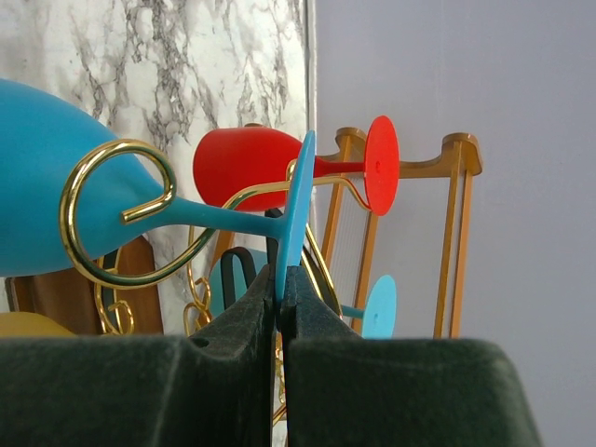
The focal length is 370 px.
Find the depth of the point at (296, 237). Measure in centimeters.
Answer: Maybe 14.0 centimeters.
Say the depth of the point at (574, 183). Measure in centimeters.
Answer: I'd estimate 52.0 centimeters.
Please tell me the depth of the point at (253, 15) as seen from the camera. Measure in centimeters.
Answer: 56.3 centimeters or so.
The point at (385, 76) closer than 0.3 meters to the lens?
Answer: No.
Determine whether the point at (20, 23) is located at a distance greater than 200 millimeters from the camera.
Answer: Yes.
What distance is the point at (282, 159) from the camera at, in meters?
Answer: It's roughly 0.310 meters from the lens.
